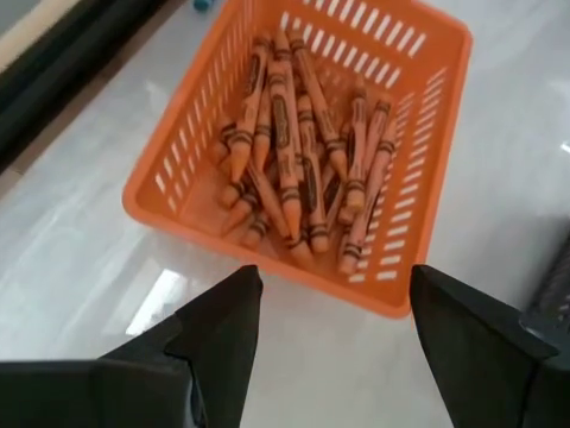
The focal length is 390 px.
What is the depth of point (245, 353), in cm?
8.8
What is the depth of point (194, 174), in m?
0.189
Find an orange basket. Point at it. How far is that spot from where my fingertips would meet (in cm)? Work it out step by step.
Where the fingertips would meet: at (336, 284), depth ~ 11.0 cm
Orange basket: at (396, 42), depth ~ 20.5 cm
Ahead = object depth - fingertip depth = 20.5 - 11.0 = 9.5 cm
Right of the fingertips ~ 4.1 cm
Down from the fingertips ~ -11.2 cm
Straight-line distance = sqrt(ahead**2 + right**2 + down**2) = sqrt(9.5**2 + 4.1**2 + (-11.2)**2) = 15.2 cm
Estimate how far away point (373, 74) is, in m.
0.222
